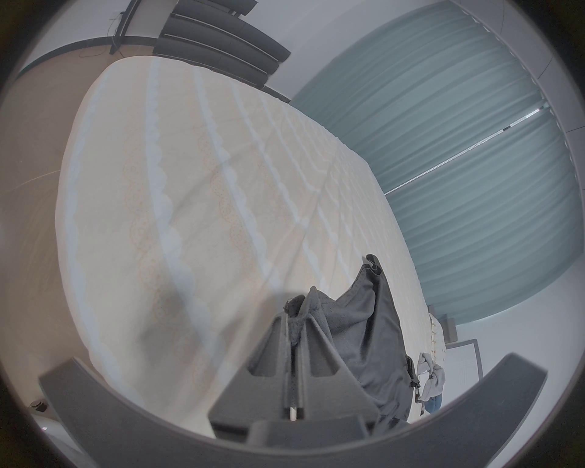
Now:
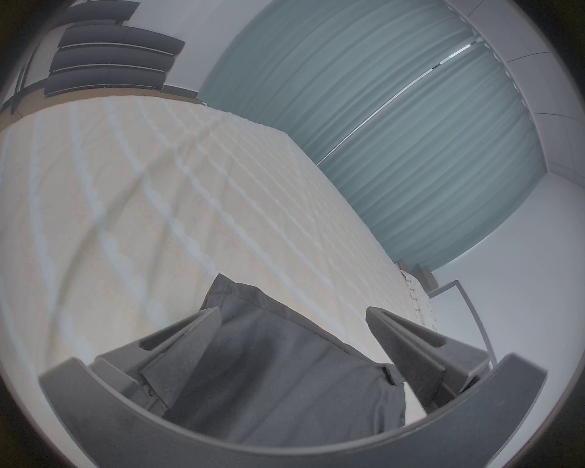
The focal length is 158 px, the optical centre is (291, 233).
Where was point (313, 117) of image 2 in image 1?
[391, 152]
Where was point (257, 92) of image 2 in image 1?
[345, 116]
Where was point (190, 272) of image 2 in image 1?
[348, 243]
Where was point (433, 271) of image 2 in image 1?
[457, 326]
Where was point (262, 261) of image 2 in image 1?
[369, 252]
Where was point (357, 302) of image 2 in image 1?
[402, 307]
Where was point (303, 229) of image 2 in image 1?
[382, 244]
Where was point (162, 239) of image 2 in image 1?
[338, 221]
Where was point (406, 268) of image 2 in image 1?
[435, 314]
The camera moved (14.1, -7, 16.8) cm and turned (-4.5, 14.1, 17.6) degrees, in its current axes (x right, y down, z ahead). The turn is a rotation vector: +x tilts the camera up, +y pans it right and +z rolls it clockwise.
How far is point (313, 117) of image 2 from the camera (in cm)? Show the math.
In image 1: (391, 152)
Lens distortion: too large to triangulate
Estimated depth: about 114.8 cm
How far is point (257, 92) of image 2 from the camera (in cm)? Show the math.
In image 1: (345, 116)
Lens distortion: too large to triangulate
Estimated depth: about 116.1 cm
